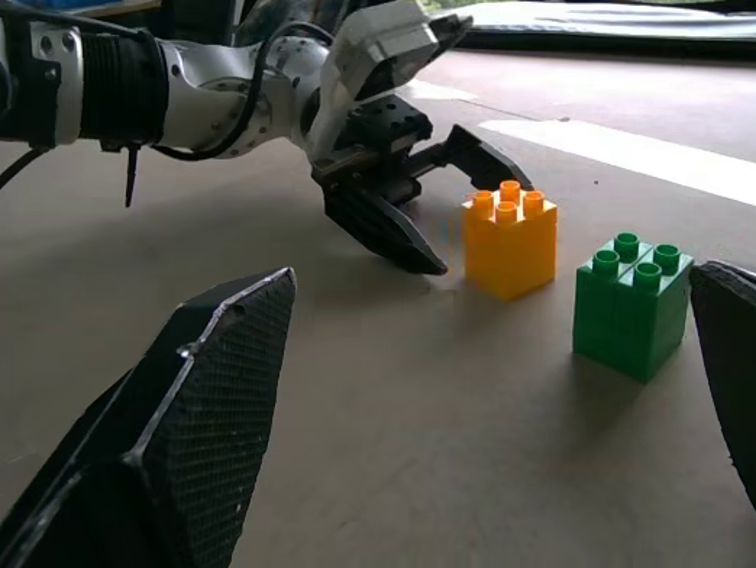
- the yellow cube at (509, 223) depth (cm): 24
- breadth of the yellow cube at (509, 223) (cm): 4
